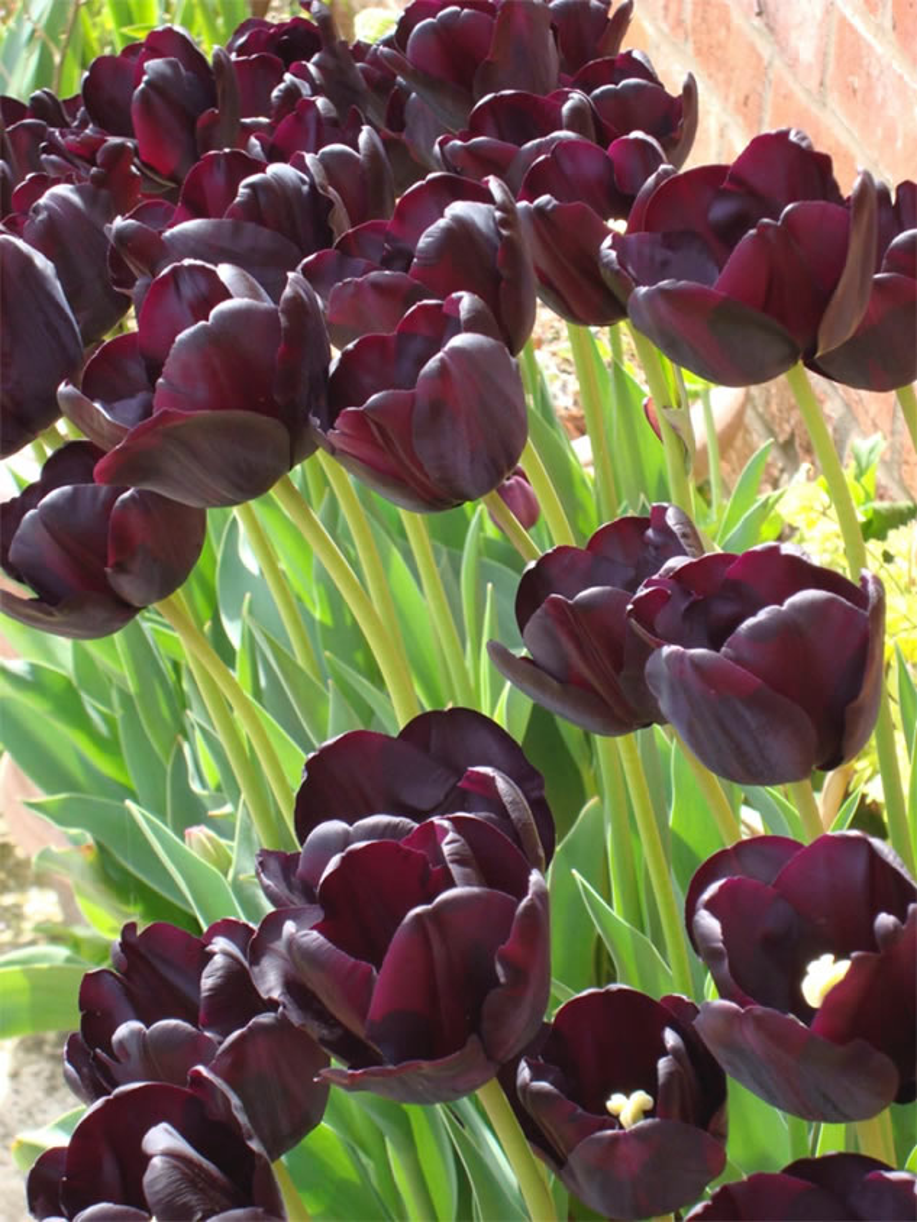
Prompt: Determine whether the dark purple tulip seen at <415, 960> is wider than 4 cm. Write 1 for yes and 0 for no.
Response: 1

Prompt: Estimate the camera's range to the dark purple tulip seen at <415, 960>. In centimetres, please.
Response: 55.6 cm.

